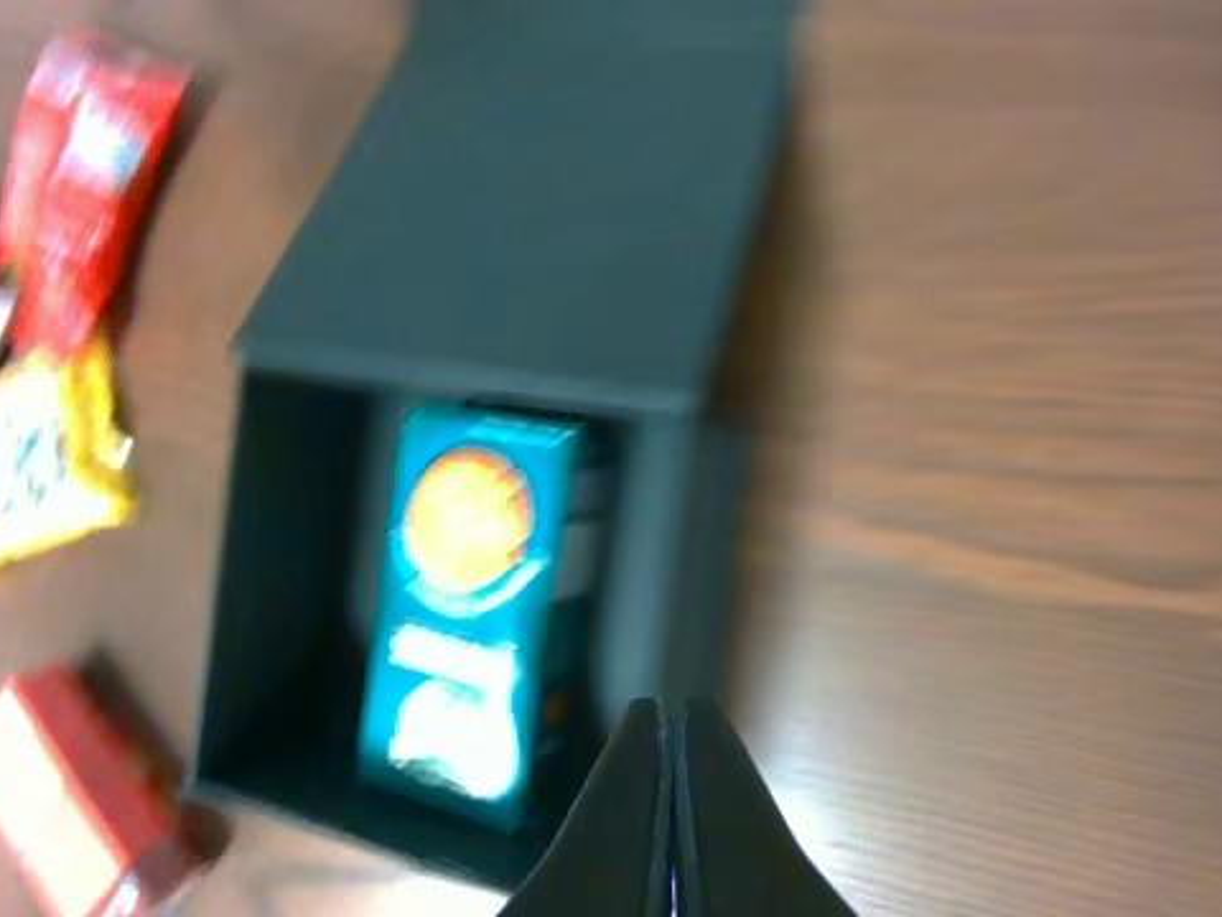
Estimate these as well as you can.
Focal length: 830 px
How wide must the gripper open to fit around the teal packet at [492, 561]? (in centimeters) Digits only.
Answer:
8.6
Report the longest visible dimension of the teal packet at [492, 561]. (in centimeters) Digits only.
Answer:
16.5
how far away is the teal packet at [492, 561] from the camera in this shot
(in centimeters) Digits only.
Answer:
33.3
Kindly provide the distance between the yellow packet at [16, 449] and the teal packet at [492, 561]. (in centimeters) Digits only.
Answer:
32.7
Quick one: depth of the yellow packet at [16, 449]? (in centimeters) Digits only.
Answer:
46.3
